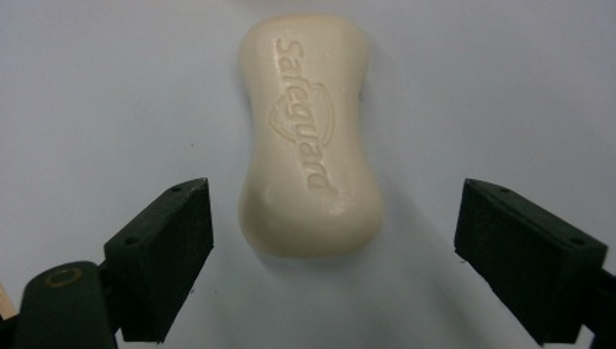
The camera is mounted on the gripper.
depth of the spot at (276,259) 4.9 in
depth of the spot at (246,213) 4.3 in
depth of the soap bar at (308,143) 4.1 in
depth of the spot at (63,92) 5.5 in
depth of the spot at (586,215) 4.9 in
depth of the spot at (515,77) 5.4 in
